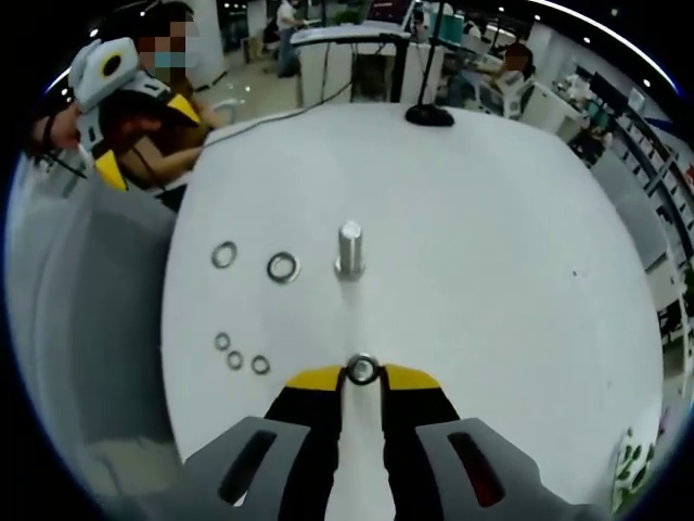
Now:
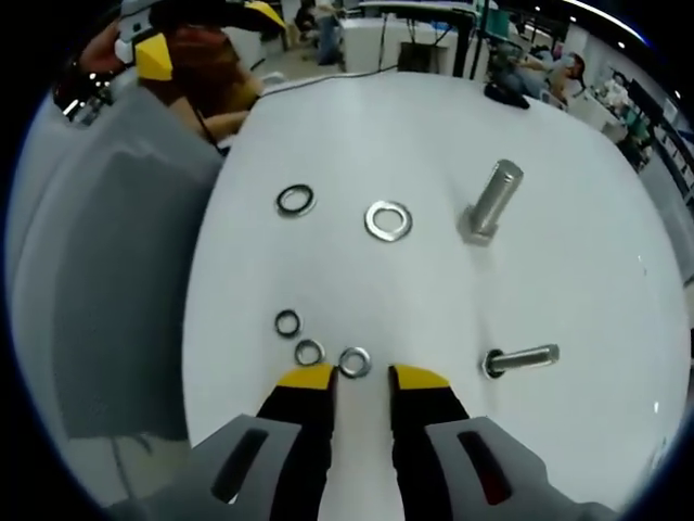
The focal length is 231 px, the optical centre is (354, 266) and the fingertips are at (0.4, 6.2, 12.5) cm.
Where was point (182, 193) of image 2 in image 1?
[148, 249]
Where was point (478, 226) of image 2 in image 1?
[347, 268]
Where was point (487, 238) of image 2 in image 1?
[357, 275]
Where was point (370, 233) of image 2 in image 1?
[272, 278]
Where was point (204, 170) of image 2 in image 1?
[162, 226]
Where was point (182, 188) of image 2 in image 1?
[148, 244]
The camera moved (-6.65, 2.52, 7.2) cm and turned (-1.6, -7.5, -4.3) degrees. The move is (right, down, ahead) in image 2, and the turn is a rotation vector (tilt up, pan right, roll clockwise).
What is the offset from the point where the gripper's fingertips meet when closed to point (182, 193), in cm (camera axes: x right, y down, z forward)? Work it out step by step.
Match in image 1: (148, 249)
Lens distortion: too large to triangulate
Estimated depth: about 18.6 cm
Right of the camera: about -18.2 cm
Down from the camera: about -7.7 cm
Offset = (right, down, depth) - fingertips = (-18.2, -7.7, 18.6) - (0.4, 6.2, 12.5) = (-18.6, -13.9, 6.1) cm
Is that point where the fingertips would close? no
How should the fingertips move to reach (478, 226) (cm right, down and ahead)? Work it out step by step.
Match in image 1: (347, 268)
Lens distortion: too large to triangulate
Estimated depth: about 14.7 cm
Right of the camera: about 8.9 cm
Down from the camera: about -2.9 cm
Offset = (right, down, depth) - fingertips = (8.9, -2.9, 14.7) - (0.4, 6.2, 12.5) = (8.5, -9.1, 2.2) cm
Is that point where the fingertips would close? no
